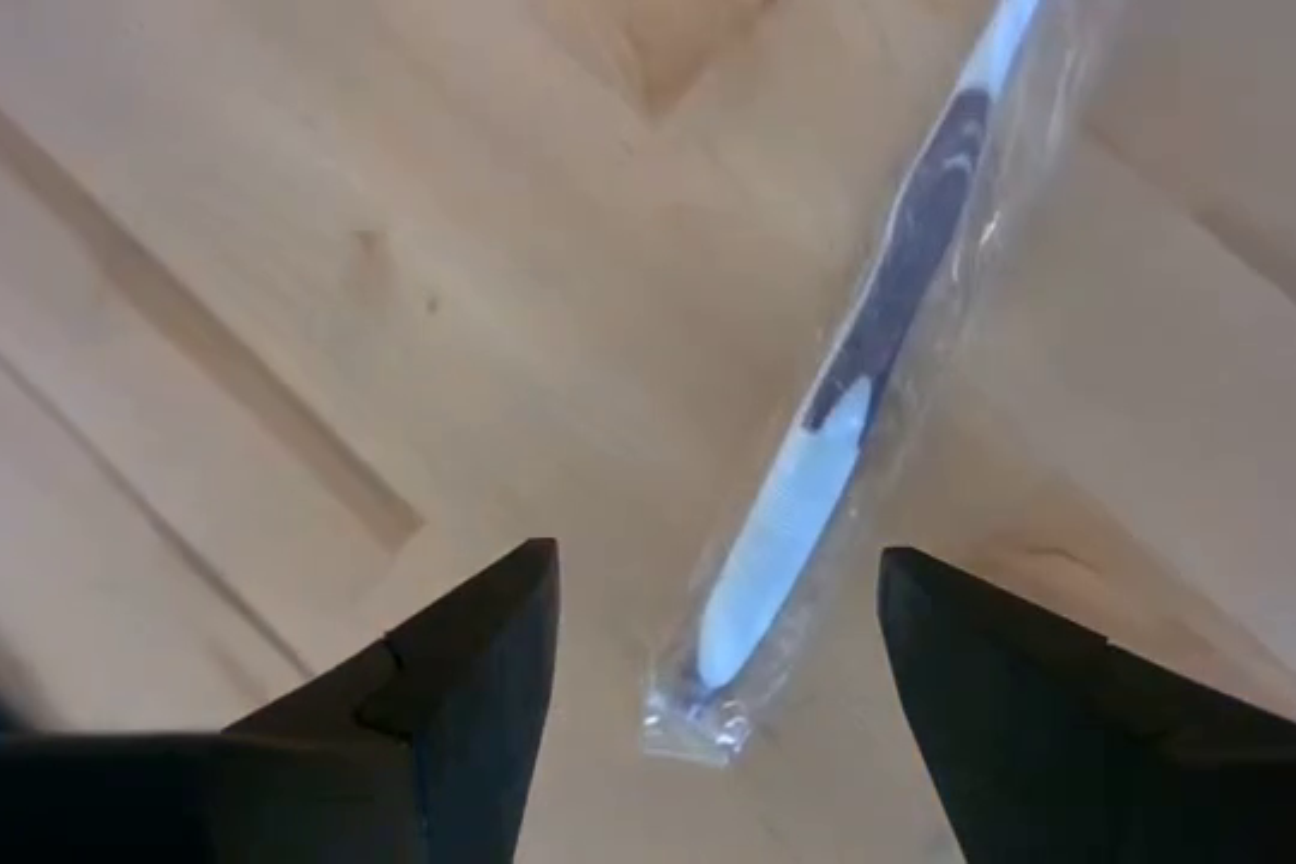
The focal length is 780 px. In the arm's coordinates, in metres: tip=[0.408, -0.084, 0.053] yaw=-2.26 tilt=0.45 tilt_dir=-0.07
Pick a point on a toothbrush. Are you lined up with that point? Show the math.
Toothbrush: at (812, 471)
Going straight down, the gripper lands at: (754, 548)
Offset right in the image ≈ 0.011 m
Offset up in the image ≈ 0.014 m
Image right, in the arm's axes = (cos(yaw), sin(yaw)) = (cos(-2.26), sin(-2.26)) = (-0.636, -0.772)
Image up, in the arm's axes = (-sin(yaw), cos(yaw)) = (0.772, -0.636)
Move = offset right × image right + offset up × image up = 0.011 × (-0.636, -0.772) + 0.014 × (0.772, -0.636) = (0.004, -0.017) m
Goal = tip + move = (0.408, -0.084) + (0.004, -0.017) = (0.412, -0.101) m
Distance to move = √(0.004² + (-0.017)²) = 0.017 m
Lined up (within 0.02 m)? 0.017 < 0.02, so yes
